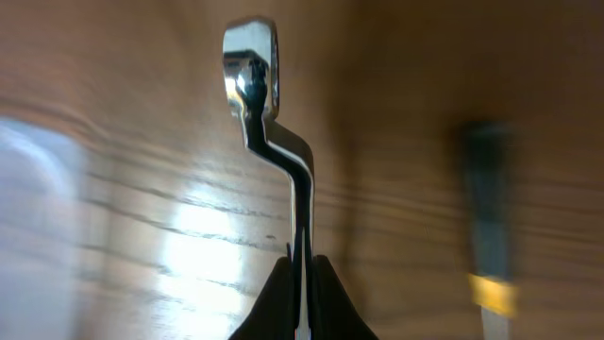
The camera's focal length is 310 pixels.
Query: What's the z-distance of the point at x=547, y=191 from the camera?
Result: Around 15cm
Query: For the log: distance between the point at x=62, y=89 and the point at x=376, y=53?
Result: Around 14cm
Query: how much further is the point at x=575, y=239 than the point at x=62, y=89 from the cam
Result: Around 3cm
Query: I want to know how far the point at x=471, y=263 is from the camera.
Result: Around 16cm
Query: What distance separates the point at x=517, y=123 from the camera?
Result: Around 14cm
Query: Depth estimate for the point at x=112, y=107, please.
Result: Around 14cm
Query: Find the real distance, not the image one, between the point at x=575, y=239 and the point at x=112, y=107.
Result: Around 24cm
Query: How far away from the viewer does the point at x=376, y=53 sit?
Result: Around 13cm
